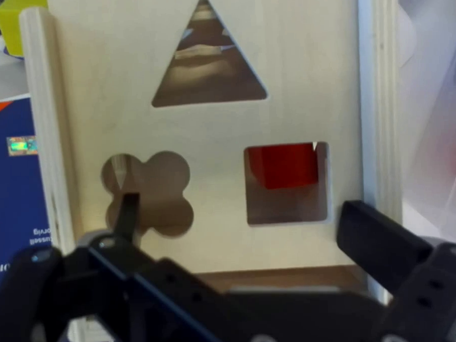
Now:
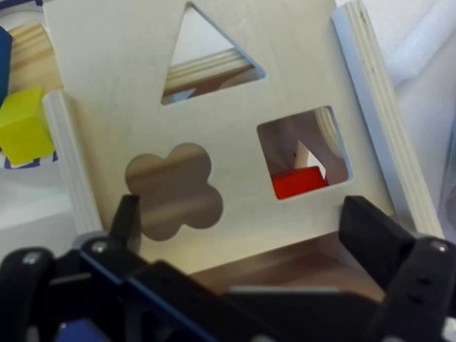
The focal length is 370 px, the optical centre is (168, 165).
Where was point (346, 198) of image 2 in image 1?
moved
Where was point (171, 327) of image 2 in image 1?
on the gripper
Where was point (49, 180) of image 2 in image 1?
hidden
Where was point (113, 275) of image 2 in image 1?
on the gripper
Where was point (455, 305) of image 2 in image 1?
on the gripper
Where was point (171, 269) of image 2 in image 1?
on the gripper
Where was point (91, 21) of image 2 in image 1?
out of view
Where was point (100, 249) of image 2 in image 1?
on the gripper
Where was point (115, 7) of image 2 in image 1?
out of view
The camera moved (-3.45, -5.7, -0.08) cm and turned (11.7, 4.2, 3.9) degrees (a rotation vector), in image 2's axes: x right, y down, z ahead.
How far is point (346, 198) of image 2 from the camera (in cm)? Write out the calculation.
In image 1: it moved, so can't triangulate
Depth by eye ≈ 15.7 cm
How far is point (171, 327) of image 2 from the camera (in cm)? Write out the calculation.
In image 1: it moves with the camera, so can't triangulate
Depth by eye ≈ 8.3 cm
